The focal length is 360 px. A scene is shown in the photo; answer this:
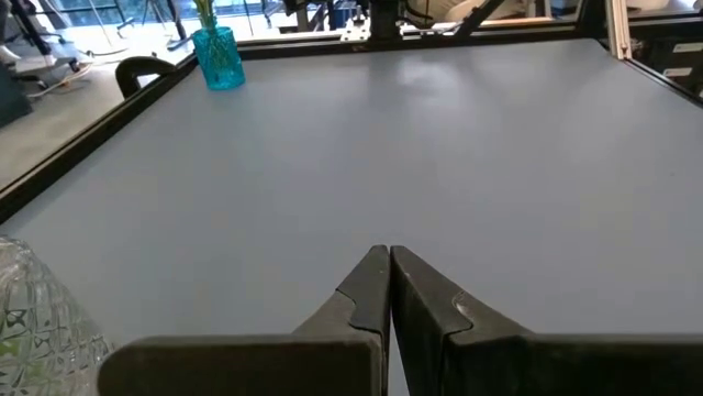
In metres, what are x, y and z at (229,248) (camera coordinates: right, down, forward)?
(-0.102, 0.038, 0.288)

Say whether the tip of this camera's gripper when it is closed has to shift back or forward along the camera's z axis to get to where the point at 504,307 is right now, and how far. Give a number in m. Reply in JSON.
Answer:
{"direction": "forward", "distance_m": 0.116}

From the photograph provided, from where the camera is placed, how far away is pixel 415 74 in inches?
22.07

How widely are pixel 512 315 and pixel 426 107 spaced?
1.017 ft

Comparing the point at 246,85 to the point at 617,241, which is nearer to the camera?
the point at 617,241

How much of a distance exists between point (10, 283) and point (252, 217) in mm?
201

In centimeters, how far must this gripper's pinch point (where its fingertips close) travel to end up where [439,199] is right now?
21.6

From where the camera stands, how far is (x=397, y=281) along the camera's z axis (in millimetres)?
86

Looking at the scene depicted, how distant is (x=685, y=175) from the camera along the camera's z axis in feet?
1.021

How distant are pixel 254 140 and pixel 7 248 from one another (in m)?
0.323

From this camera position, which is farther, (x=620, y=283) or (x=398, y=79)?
(x=398, y=79)

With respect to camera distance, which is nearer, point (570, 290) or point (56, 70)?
point (570, 290)

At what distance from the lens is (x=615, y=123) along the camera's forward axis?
391 millimetres

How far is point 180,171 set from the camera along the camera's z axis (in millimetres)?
390

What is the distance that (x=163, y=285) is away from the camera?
0.860 feet

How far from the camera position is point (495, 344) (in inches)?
1.60

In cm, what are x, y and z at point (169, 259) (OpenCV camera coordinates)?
(-14.9, 4.6, 28.4)

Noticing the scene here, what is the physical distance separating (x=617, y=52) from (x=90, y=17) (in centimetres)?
505.8

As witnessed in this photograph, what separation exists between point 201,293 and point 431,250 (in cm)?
17.1

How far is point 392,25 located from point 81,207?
0.562 meters

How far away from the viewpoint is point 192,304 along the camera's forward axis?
0.247 metres

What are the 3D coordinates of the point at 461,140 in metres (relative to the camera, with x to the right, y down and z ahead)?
(0.118, -0.068, 0.392)

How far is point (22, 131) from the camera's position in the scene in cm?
272.9

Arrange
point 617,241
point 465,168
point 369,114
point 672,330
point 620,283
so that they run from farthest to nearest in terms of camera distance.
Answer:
point 369,114 → point 465,168 → point 617,241 → point 620,283 → point 672,330

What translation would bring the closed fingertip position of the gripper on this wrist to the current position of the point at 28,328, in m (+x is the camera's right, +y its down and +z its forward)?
(-0.124, 0.025, 0.013)

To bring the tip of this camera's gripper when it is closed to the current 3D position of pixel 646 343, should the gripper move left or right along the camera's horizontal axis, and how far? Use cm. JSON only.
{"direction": "right", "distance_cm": 1.9}

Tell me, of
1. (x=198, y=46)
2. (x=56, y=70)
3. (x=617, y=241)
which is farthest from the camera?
(x=56, y=70)
